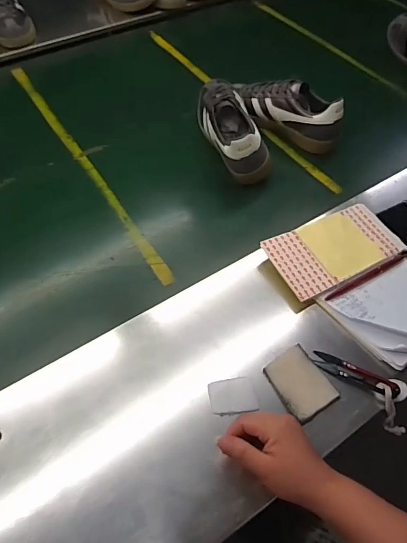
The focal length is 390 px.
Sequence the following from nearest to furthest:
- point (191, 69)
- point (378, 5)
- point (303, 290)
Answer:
point (303, 290)
point (191, 69)
point (378, 5)

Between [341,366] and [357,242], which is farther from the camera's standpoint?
[357,242]

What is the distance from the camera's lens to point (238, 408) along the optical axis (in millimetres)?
449

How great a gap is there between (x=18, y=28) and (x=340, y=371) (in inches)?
38.94

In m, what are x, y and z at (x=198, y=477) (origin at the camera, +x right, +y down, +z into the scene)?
(-0.005, 0.221, 0.421)

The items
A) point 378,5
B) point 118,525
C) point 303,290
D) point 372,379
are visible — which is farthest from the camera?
point 378,5

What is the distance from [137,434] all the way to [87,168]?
2.213 ft

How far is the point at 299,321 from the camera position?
1.075 metres

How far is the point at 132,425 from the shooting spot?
3.407ft

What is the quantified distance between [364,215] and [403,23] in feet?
2.044

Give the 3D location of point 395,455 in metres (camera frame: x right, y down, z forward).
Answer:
(0.505, 0.486, 1.025)

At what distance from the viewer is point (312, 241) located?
0.567 meters

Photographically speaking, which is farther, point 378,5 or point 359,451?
point 378,5

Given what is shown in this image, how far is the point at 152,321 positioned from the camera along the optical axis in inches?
45.31

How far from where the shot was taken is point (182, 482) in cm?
42.0

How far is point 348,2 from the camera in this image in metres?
1.247

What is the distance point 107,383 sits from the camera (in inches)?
43.11

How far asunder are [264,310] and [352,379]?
0.648 meters

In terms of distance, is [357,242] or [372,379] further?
[357,242]

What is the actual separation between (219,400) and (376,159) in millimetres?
733

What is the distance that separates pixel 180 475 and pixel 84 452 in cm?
65.8

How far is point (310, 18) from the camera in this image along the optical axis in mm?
1322

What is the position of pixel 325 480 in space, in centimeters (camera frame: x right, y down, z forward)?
(11.2, 19.2, 35.8)
